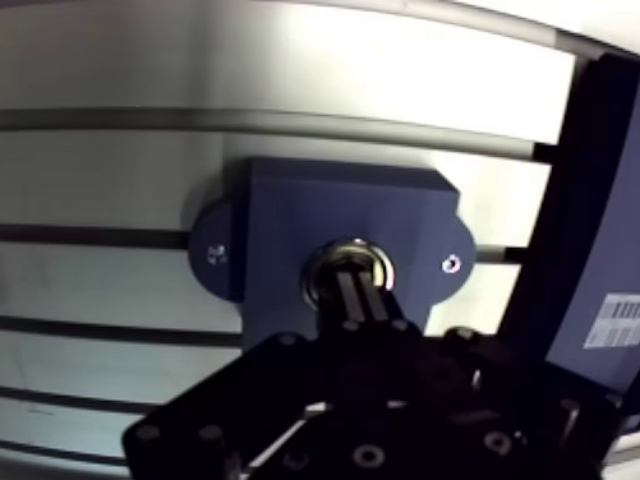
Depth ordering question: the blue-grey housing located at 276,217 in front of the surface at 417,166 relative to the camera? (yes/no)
Yes.
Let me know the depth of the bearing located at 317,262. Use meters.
0.173 m.
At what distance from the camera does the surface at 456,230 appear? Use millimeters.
192 mm.
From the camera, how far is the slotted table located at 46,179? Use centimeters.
17.1 cm.
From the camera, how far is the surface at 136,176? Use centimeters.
17.7 cm.
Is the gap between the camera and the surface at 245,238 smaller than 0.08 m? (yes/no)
No.
